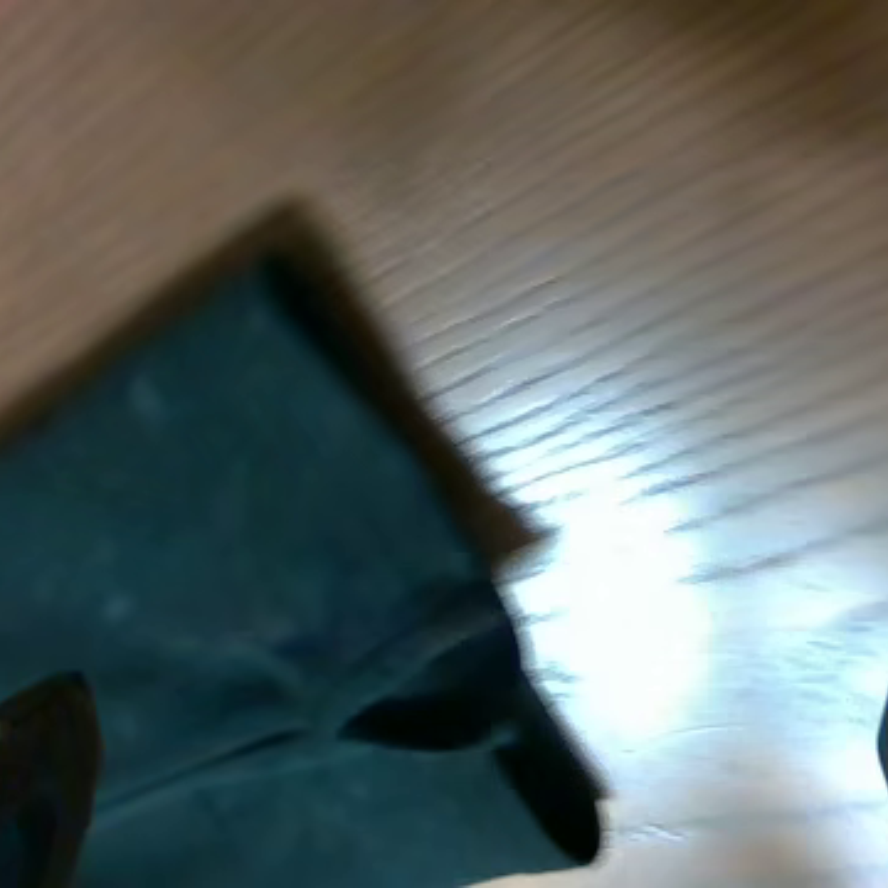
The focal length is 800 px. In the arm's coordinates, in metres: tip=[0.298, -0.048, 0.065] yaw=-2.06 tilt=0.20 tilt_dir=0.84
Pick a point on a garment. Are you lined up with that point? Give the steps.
Garment: at (198, 546)
Spot straight below the gripper: (559, 471)
Offset right in the picture ≈ -0.086 m
Offset up in the picture ≈ -0.029 m
Picture right, in the arm's axes = (cos(yaw), sin(yaw)) = (cos(-2.06), sin(-2.06)) = (-0.470, -0.883)
Picture up, in the arm's axes = (-sin(yaw), cos(yaw)) = (0.883, -0.470)
Move = offset right × picture right + offset up × picture up = -0.086 × (-0.470, -0.883) + (-0.029) × (0.883, -0.470) = (0.015, 0.090) m
Goal = tip + move = (0.298, -0.048) + (0.015, 0.090) = (0.313, 0.042) m
Distance to move = √(0.015² + 0.090²) = 0.091 m
Lined up (within 0.02 m)? 0.091 ≥ 0.02, so no
